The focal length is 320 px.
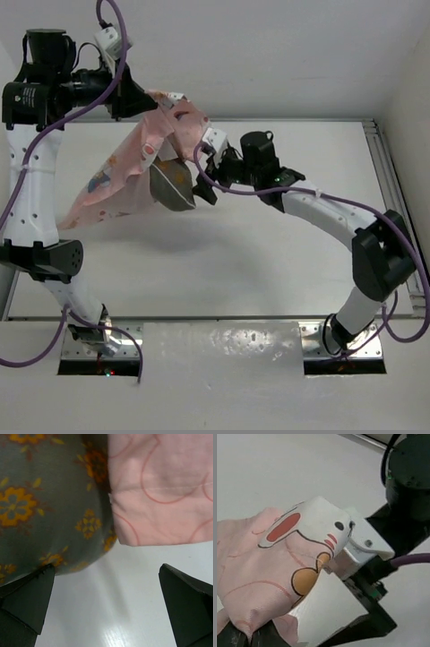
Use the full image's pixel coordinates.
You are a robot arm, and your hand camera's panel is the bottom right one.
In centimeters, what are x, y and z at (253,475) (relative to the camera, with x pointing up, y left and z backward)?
(15.1, 16.4, -75.0)

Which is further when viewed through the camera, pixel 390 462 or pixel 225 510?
pixel 225 510

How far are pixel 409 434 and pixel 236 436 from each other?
23.75 inches

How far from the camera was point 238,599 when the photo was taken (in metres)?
0.126

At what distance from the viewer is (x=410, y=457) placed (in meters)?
0.289

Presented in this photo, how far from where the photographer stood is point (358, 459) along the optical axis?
85.2 cm

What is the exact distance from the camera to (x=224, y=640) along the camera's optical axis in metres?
0.097

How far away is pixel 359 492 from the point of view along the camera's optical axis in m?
0.794

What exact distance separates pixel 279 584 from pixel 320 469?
0.694 meters

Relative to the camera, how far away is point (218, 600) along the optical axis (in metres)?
0.580

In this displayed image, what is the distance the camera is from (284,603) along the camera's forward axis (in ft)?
0.427

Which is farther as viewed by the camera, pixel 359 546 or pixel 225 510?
pixel 225 510

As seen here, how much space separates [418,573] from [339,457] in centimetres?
33.7

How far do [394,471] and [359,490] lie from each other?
51.9cm

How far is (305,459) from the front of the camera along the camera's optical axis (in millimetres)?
812

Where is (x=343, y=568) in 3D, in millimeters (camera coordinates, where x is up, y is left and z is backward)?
(-22, -14, -263)

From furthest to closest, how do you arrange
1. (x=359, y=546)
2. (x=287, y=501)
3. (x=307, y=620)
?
(x=287, y=501), (x=307, y=620), (x=359, y=546)
